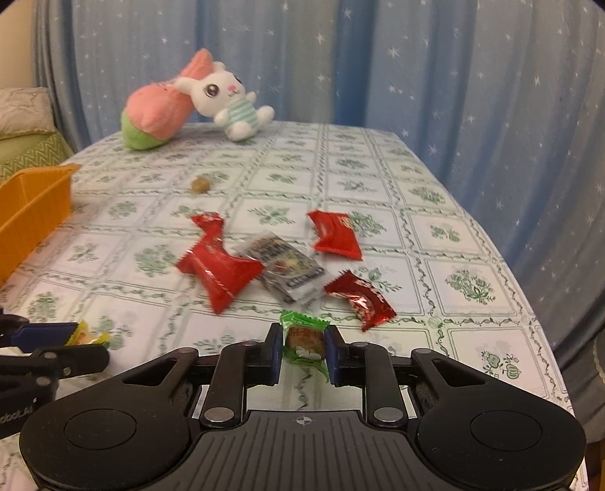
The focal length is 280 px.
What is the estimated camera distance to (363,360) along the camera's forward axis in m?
0.092

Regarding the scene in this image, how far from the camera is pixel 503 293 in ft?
0.770

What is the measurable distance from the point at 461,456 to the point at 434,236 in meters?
0.299

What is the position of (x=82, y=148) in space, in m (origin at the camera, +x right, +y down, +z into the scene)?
(-1.122, -0.517, 1.103)

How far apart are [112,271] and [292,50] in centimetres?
69.7

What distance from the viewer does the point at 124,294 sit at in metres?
0.217

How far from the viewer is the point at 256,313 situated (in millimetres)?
213

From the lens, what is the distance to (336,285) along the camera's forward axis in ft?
0.726

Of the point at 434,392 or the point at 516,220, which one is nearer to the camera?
the point at 434,392

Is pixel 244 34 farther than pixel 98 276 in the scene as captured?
Yes

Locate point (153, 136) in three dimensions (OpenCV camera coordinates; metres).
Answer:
(-0.287, -0.215, 0.478)

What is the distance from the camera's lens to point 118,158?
0.486 m

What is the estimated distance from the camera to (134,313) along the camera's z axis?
7.94 inches

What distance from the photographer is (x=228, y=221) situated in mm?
311

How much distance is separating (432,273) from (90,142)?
5.145 feet

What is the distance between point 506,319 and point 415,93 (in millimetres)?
638

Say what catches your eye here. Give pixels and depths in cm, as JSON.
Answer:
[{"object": "green-wrapped candy", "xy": [305, 338], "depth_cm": 13.6}]

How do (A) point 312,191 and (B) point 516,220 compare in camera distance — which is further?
(B) point 516,220
